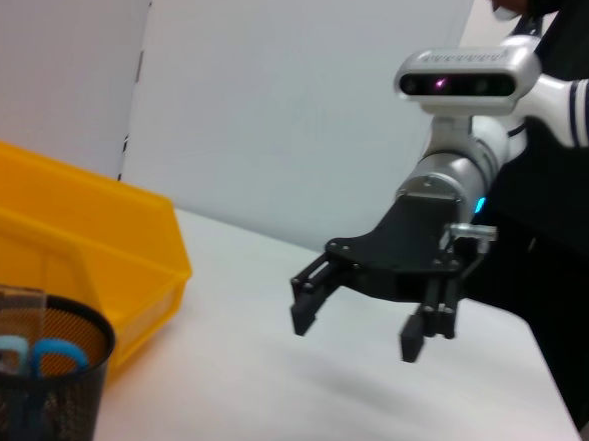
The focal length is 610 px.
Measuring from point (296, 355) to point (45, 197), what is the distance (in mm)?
264

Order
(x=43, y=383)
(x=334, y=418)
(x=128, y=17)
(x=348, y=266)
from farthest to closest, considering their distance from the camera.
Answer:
(x=128, y=17), (x=334, y=418), (x=348, y=266), (x=43, y=383)

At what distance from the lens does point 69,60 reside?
65.5 centimetres

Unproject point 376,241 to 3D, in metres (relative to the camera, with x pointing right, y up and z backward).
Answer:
(0.053, -0.014, -0.397)

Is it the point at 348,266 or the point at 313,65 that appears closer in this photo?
the point at 348,266

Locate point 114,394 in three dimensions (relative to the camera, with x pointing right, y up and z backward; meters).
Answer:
(-0.131, -0.127, -0.446)

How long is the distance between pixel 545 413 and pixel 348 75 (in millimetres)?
455

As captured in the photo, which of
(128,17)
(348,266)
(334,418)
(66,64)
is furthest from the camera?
(128,17)

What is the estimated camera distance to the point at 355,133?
31.88 inches

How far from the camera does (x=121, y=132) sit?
829mm

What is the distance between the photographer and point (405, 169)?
819mm

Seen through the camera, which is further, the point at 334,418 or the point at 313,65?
the point at 313,65

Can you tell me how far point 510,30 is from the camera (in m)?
2.102

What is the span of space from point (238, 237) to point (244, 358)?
0.289 m

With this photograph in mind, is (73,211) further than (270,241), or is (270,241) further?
(270,241)

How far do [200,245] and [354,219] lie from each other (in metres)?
0.223

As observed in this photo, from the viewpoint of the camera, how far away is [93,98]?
72.9cm

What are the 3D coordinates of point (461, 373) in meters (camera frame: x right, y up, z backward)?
(0.167, -0.154, -0.619)

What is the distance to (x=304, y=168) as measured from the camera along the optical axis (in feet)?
2.728

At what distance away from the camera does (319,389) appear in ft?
1.708

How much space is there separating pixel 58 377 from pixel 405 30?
2.052 ft

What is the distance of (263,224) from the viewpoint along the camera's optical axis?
2.823 feet

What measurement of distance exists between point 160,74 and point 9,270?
45.9 cm
